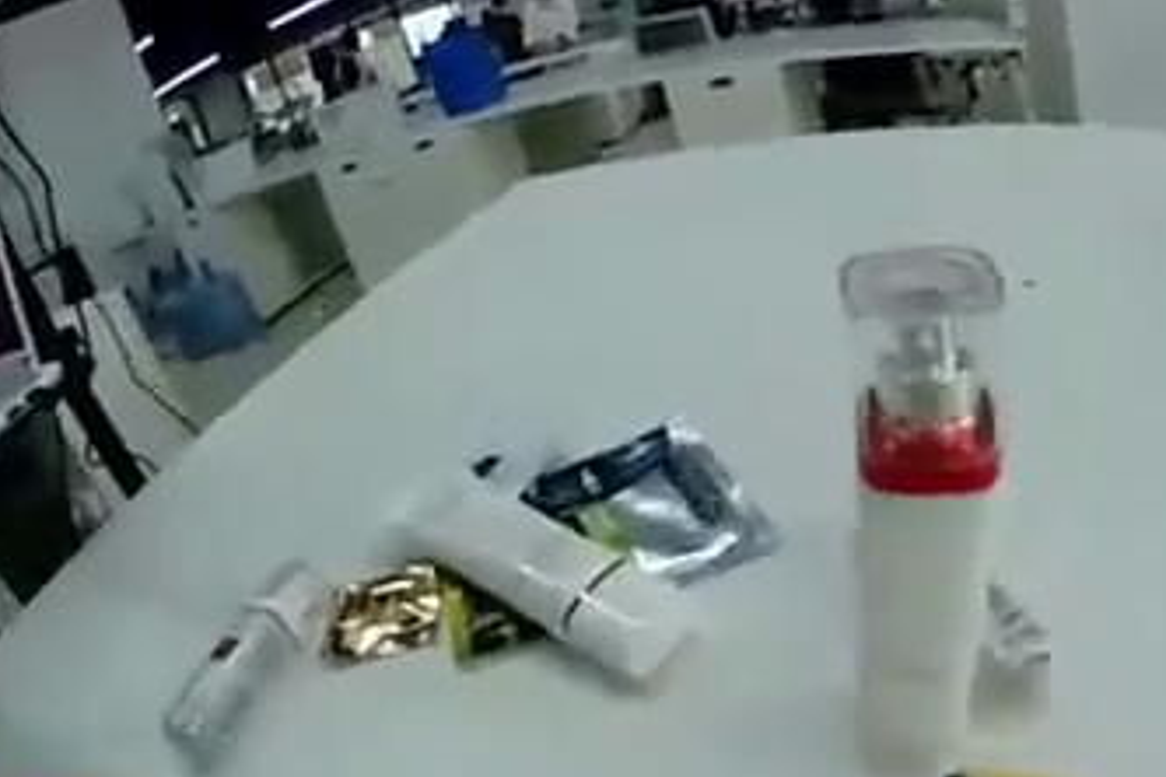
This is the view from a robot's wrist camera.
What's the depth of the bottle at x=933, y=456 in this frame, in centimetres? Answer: Around 15.3 centimetres
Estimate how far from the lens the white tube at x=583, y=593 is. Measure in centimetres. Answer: Around 29.6 centimetres
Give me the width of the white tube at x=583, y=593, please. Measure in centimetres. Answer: Around 4.1 centimetres
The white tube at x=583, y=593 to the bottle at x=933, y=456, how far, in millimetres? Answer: Around 169 millimetres
